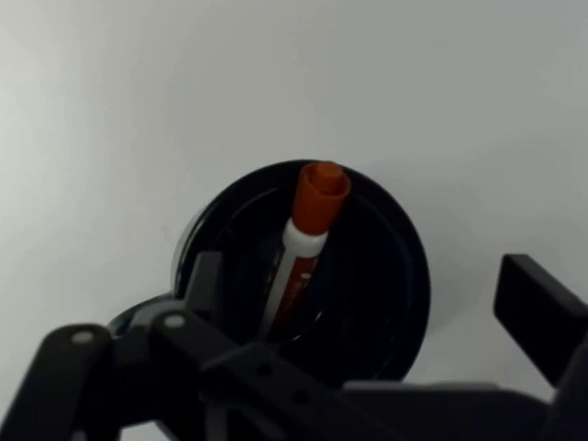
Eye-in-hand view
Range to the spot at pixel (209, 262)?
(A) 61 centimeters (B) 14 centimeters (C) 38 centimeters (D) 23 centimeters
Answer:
B
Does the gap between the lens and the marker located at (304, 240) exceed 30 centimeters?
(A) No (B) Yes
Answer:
A
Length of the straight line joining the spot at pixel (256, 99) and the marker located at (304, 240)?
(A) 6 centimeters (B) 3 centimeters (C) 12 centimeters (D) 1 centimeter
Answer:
C
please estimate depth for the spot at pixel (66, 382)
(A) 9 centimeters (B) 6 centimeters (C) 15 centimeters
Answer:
A
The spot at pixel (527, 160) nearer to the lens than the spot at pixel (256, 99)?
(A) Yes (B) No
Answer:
B
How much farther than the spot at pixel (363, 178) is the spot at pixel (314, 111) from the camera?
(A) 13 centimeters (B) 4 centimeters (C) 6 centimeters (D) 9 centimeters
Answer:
D
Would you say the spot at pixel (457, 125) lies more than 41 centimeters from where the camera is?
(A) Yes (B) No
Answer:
B
